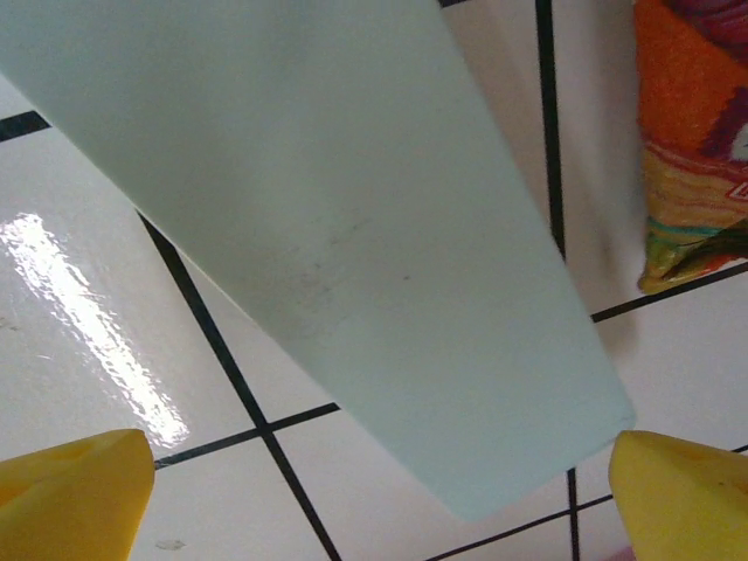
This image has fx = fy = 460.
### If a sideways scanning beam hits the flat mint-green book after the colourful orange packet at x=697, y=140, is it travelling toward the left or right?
left

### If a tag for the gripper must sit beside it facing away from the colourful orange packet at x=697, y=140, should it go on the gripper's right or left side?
left

